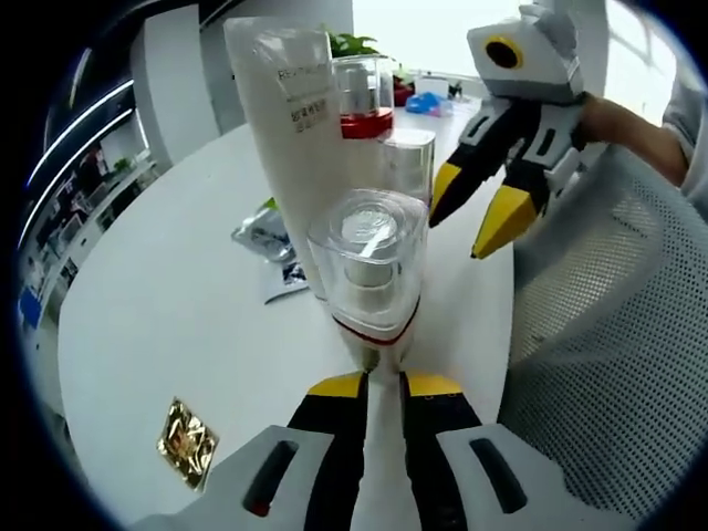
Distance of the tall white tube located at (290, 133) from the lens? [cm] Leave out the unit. 7
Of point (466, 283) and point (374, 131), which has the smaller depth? point (374, 131)
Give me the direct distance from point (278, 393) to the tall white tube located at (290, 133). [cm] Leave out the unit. 16
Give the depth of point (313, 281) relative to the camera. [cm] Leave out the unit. 14
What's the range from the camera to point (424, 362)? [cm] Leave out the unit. 15
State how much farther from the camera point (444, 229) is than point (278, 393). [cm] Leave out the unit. 10
